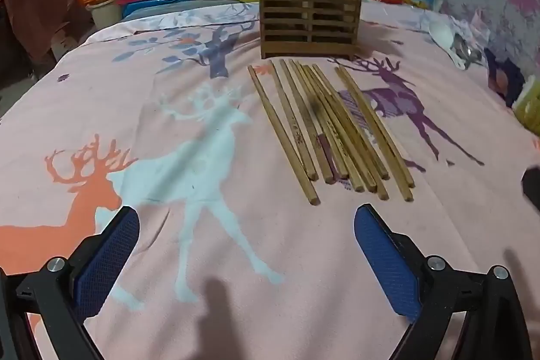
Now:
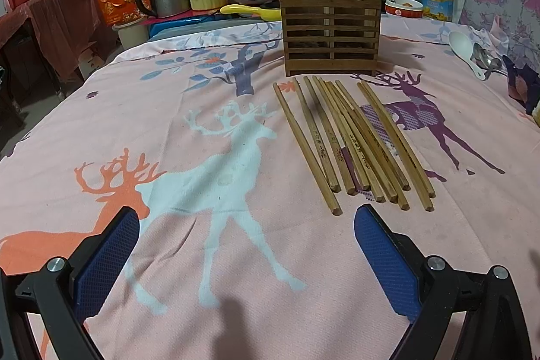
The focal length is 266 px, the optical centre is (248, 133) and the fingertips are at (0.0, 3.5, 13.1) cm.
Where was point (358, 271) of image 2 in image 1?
[338, 263]
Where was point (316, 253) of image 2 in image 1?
[294, 245]
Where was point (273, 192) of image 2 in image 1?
[248, 180]
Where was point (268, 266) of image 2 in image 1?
[245, 258]
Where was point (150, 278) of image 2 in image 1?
[125, 273]
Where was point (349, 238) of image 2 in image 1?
[328, 229]
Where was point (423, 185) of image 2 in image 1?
[402, 175]
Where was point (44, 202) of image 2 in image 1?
[16, 194]
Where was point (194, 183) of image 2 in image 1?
[167, 171]
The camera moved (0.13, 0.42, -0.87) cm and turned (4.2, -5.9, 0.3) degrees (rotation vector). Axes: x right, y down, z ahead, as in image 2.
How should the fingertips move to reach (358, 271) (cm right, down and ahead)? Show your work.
Match in image 1: (338, 263)
Lens distortion: too large to triangulate
Estimated depth ≈ 14.1 cm
Right of the camera ≈ 6.9 cm
Down from the camera ≈ 8.7 cm
Offset = (right, down, depth) - fingertips = (6.9, 8.7, 14.1) - (0.0, 3.5, 13.1) = (6.9, 5.2, 1.0) cm
Between the fingers? no
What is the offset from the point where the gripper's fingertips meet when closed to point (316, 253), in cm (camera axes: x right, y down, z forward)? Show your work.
Match in image 1: (294, 245)
Lens distortion: too large to triangulate
Estimated depth ≈ 15.7 cm
Right of the camera ≈ 4.4 cm
Down from the camera ≈ 7.8 cm
Offset = (right, down, depth) - fingertips = (4.4, 7.8, 15.7) - (0.0, 3.5, 13.1) = (4.4, 4.3, 2.6) cm
Between the fingers? no
